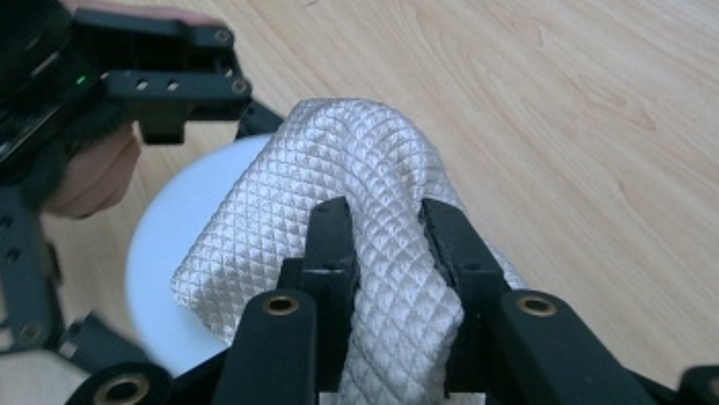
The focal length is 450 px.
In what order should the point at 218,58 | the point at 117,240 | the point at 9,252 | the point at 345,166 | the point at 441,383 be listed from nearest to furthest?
the point at 441,383
the point at 345,166
the point at 9,252
the point at 218,58
the point at 117,240

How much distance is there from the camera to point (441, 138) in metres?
0.29

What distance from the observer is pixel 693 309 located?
0.23 meters

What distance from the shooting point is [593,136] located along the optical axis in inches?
11.37

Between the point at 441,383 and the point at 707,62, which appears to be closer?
the point at 441,383

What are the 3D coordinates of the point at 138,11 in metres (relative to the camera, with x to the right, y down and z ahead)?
(-0.078, -0.067, 0.153)

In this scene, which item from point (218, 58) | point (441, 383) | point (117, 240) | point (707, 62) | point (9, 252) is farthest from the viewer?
point (707, 62)

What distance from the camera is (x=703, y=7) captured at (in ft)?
1.13

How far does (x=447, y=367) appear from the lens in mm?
74

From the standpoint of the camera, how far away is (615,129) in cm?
29.0

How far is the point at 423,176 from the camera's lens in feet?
0.34

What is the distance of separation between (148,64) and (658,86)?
0.32 meters

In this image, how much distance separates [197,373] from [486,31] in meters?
0.34

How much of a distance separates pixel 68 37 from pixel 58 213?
7.5 centimetres

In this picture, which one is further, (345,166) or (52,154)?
(52,154)

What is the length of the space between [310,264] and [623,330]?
0.21m

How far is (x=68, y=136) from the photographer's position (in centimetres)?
14.2

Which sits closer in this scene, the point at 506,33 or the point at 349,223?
the point at 349,223

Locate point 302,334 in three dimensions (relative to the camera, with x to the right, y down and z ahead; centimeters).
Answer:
(-0.8, 1.8, 6.2)

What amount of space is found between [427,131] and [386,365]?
24.2 centimetres

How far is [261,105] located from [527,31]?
254 millimetres

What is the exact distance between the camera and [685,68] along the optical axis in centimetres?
31.5

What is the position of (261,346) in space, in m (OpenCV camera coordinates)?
(-0.013, 0.019, 0.059)
